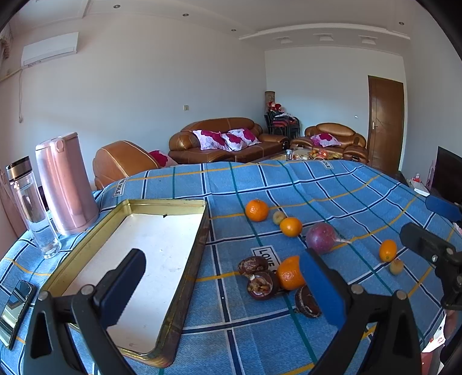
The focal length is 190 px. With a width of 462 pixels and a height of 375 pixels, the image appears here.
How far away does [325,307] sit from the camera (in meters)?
0.067

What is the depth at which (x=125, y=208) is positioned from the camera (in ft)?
1.169

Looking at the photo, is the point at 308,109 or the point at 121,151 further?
the point at 308,109

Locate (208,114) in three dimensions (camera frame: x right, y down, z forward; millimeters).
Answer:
(-398, -1319, 3128)

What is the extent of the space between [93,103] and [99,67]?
529 mm

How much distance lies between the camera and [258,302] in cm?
19.4

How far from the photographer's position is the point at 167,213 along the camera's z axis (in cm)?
36.3

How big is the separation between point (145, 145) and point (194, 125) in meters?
0.832

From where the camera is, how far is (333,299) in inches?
2.48

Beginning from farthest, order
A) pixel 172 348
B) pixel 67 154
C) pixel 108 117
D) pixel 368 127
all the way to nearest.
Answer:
pixel 368 127 > pixel 108 117 > pixel 67 154 > pixel 172 348

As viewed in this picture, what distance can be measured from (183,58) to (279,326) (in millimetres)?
3329

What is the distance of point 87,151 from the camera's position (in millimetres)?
1786

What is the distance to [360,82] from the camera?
278.0 centimetres

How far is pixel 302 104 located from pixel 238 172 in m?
4.200

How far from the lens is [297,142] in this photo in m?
3.303

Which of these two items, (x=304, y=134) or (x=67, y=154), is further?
(x=304, y=134)

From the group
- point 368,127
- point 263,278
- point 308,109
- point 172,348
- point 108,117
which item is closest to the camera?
point 172,348

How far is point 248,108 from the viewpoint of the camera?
386.2 cm

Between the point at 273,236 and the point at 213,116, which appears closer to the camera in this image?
the point at 273,236

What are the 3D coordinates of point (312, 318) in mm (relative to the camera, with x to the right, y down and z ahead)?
(96, 148, 158)

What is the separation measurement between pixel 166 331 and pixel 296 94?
15.369 feet

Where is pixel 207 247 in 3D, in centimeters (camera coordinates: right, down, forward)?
(-3.8, 10.1, 29.7)

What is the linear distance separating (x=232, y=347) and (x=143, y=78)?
2.884 meters
